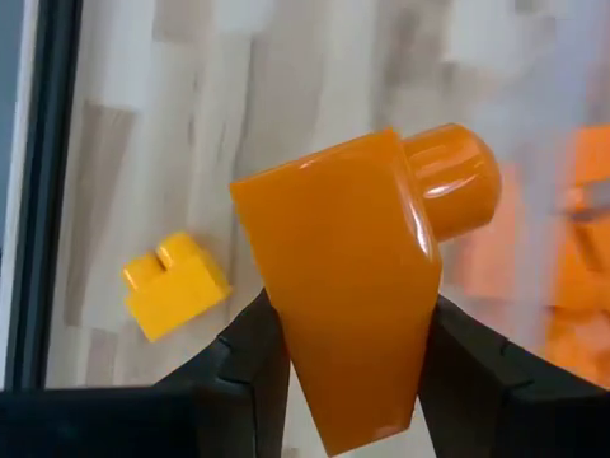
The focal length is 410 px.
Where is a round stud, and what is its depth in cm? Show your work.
Location: (450, 180)
Edge pixels: (439, 127), (475, 228)
Size in the image = √((475 - 439)² + (228 - 127)²) = 107 px
Real size ≈ 2.5 cm
Distance = focal length · real size / size in the image = 410 · 2.5 / 107 = 9.6 cm
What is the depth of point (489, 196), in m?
0.093
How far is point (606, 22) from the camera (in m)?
0.307
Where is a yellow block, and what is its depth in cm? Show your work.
Location: (172, 281)
Edge pixels: (128, 308), (212, 258)
Size in the image = √((212 - 128)² + (308 - 258)²) = 98 px
Real size ≈ 6.8 cm
Distance = focal length · real size / size in the image = 410 · 6.8 / 98 = 28.4 cm
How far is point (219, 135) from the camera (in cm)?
30.9
